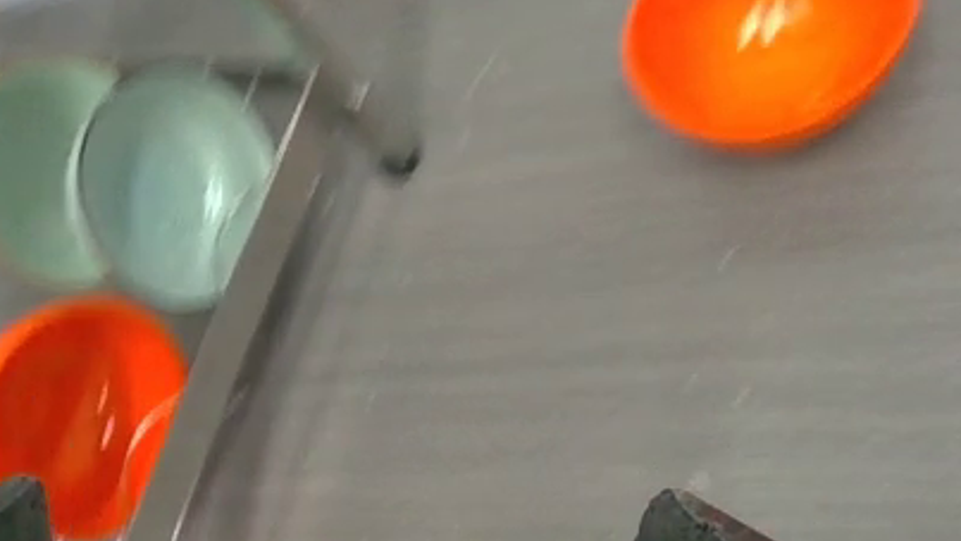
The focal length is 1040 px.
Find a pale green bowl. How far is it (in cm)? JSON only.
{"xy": [27, 115], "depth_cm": 52.8}
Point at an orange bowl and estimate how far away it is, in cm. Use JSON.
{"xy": [778, 3], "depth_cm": 43.5}
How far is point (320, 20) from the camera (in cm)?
61.7
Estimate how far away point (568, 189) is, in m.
0.49
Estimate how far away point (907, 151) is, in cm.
42.4
